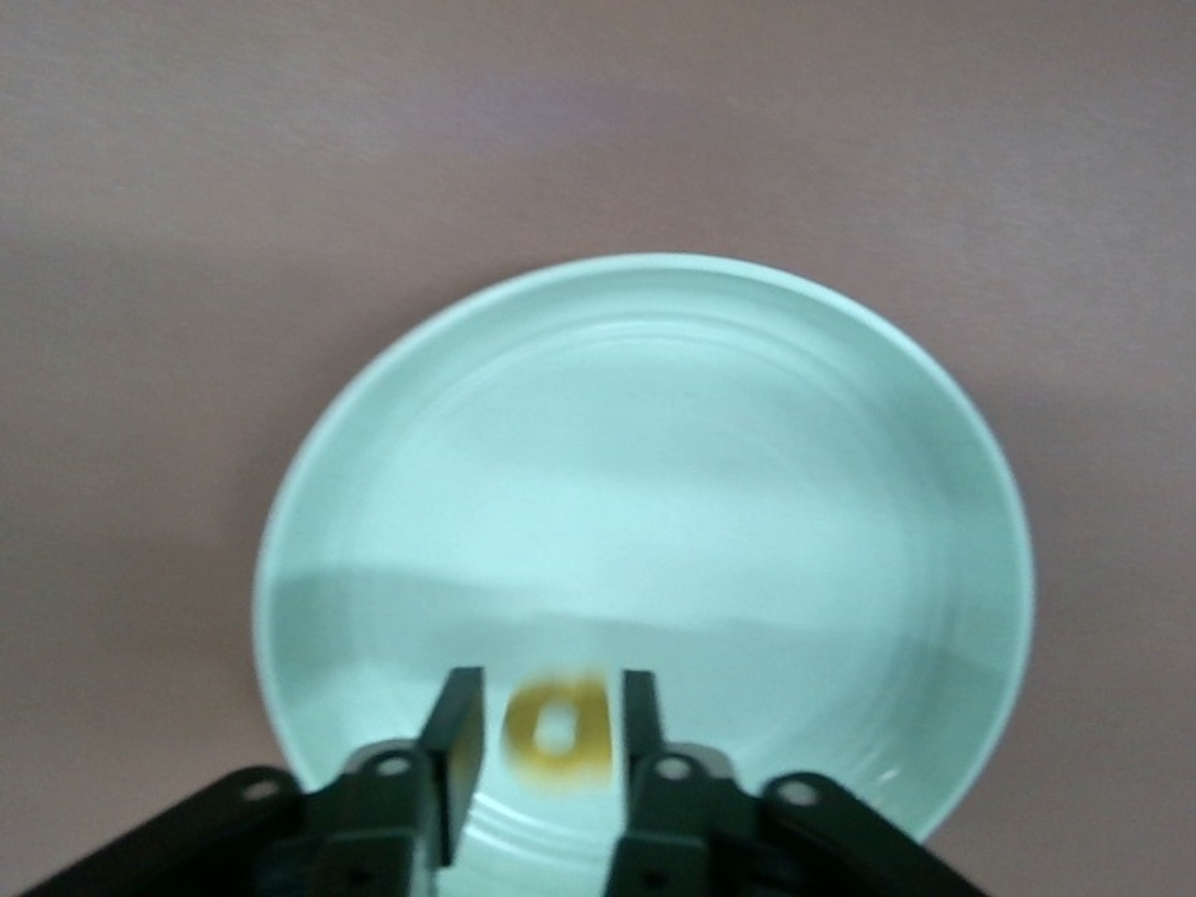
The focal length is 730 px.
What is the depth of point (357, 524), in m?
0.188
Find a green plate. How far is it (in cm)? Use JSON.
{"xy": [636, 468], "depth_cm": 19.5}
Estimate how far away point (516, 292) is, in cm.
16.3
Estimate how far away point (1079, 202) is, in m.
0.186
